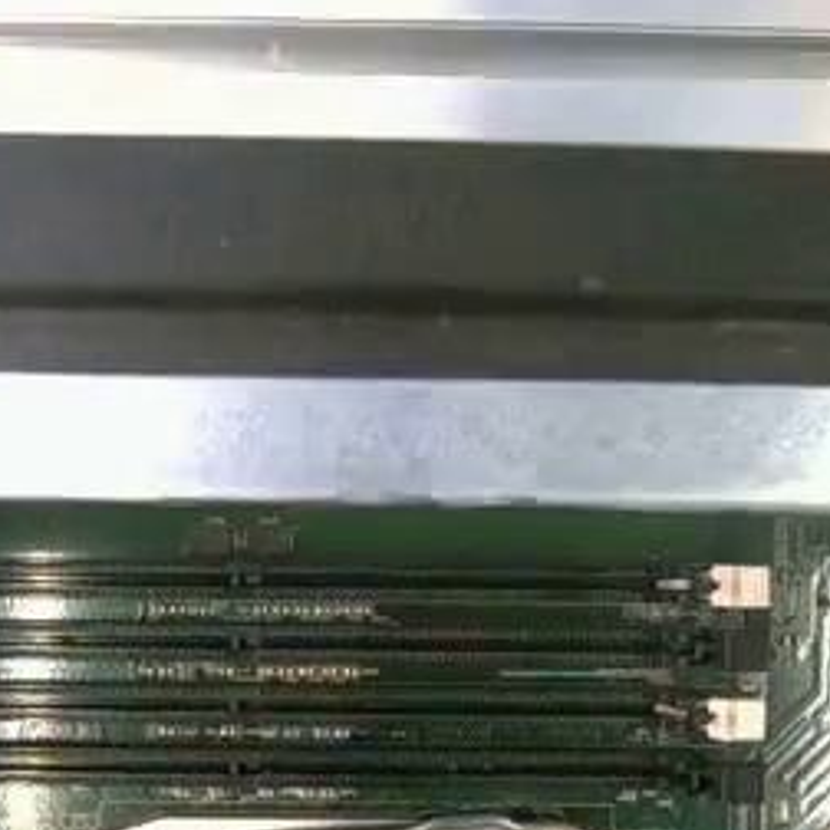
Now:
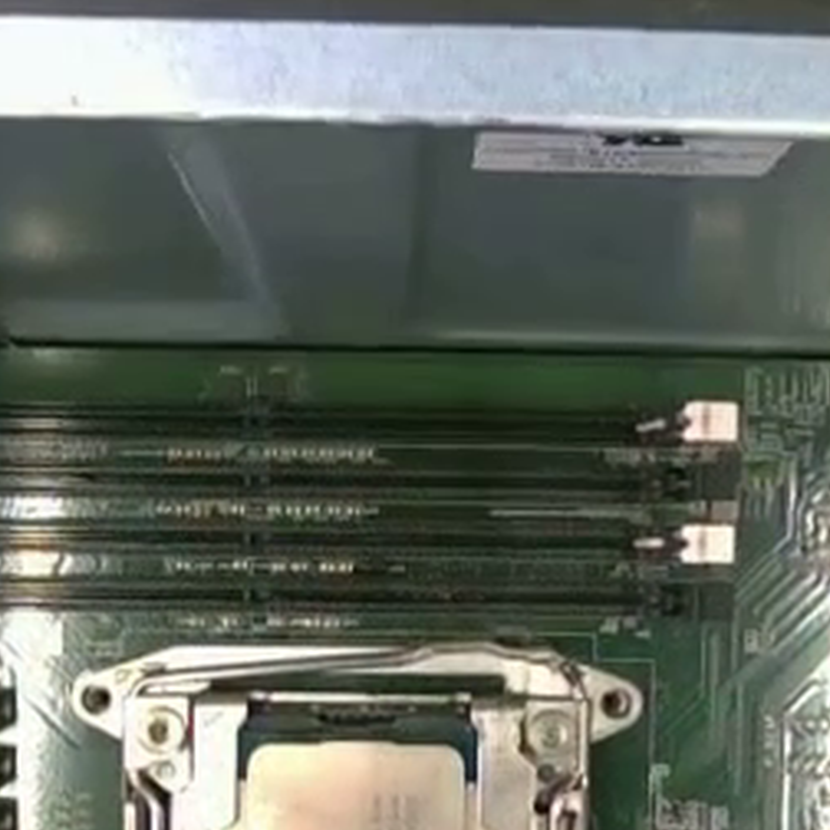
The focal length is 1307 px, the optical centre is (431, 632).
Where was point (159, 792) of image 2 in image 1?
out of view
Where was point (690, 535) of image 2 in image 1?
[717, 709]
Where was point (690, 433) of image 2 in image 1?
[717, 597]
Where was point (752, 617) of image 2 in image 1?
[783, 784]
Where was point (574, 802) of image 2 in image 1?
out of view
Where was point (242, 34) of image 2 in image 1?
[202, 396]
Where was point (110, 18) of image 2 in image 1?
[33, 377]
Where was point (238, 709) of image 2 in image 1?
out of view
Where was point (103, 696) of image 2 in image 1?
out of view
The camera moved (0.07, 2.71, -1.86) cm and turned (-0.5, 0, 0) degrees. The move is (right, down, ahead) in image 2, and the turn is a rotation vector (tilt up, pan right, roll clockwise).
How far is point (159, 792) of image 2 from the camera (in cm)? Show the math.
Same point in image 1: out of view, so can't triangulate
Depth by eye ≈ 23.8 cm
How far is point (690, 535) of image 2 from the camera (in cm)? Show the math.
Same point in image 1: (717, 709)
Lens distortion: small
With the camera's turn undone = (717, 709) rotated by (0.5, 0, 0) degrees = (717, 698)
Parallax in y = 698 − 535 = 163 px
Pixels from centre = 698 − 632 = 66 px
Depth = (focal length × move down − pixels from centre × move ahead) / parallax = (1307 × 2.71 − 66 × (-1.86)) / 163 = (3541.97 − (-122.76)) / 163 = 3664.73 / 163 = 22.5 cm
